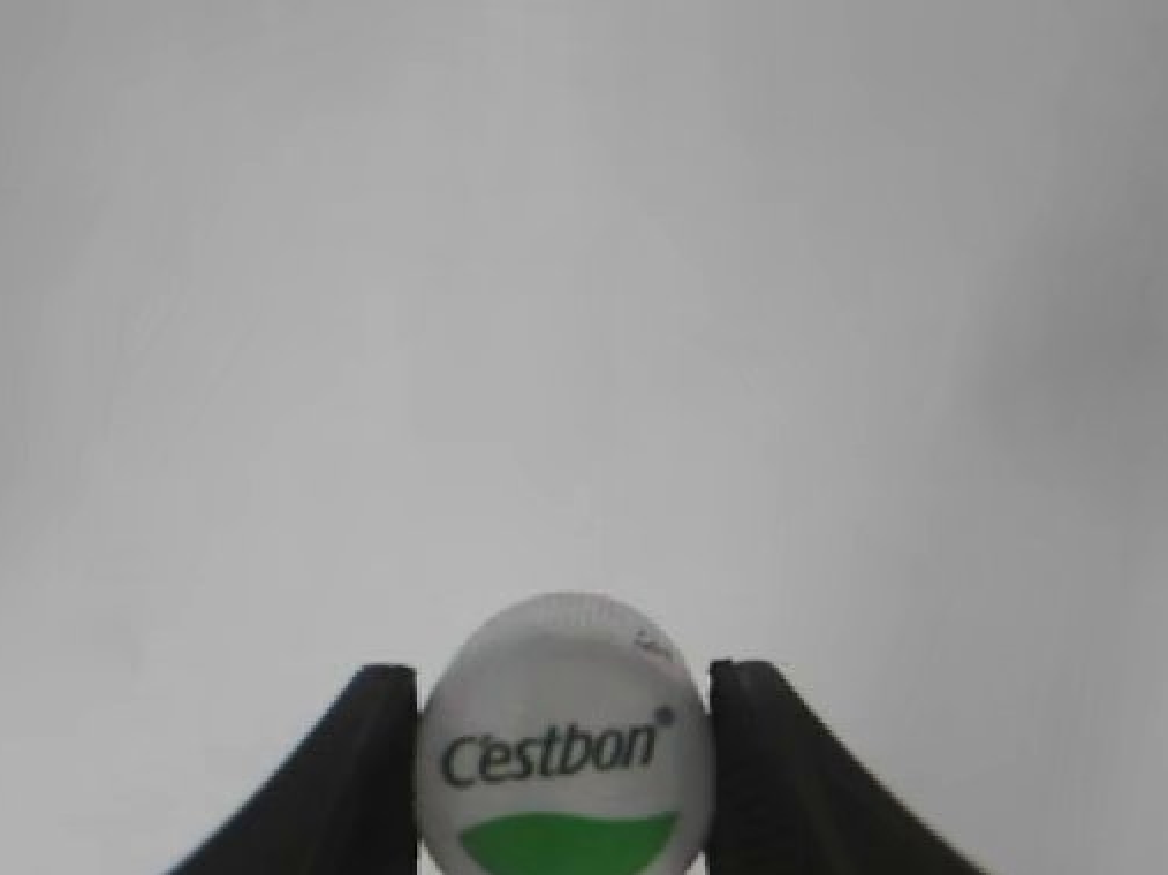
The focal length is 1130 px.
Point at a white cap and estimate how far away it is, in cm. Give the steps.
Position in the image: (565, 772)
Edge pixels: (415, 762), (713, 762)
Size in the image = 713 - 415 = 298 px
Physical size ≈ 2.9 cm
Distance from the camera = focal length × physical size / size in the image = 1130 × 2.9 / 298 = 11.0 cm
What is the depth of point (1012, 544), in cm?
22.5
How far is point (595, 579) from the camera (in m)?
0.234
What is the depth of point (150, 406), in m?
0.240
